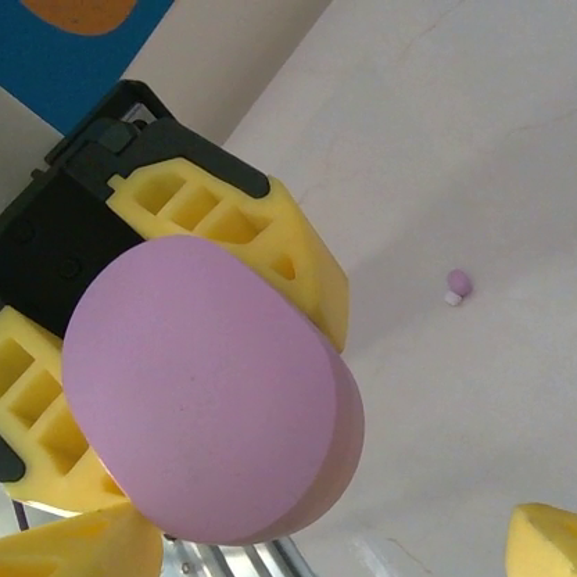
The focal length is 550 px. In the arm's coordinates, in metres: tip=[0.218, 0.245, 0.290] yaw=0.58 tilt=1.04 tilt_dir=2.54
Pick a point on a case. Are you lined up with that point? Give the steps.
Case: at (212, 389)
Where the gripper would land if lowered straight down: (335, 527)
Error right in the picture ≈ -0.005 m
Error up in the picture ≈ 0.018 m
Picture right, in the arm's axes = (cos(yaw), sin(yaw)) = (cos(0.58), sin(0.58)) = (0.836, 0.548)
Picture up, in the arm's axes = (-sin(yaw), cos(yaw)) = (-0.548, 0.836)
Move = error right · picture right + error up · picture up = -0.005 · (0.836, 0.548) + 0.018 · (-0.548, 0.836) = (-0.014, 0.012) m
New position = tip + move = (0.218, 0.245) + (-0.014, 0.012) = (0.204, 0.257) m
Distance to move = √((-0.014)² + 0.012²) = 0.018 m
Lined up (within 0.02 m)? 0.018 < 0.02, so yes
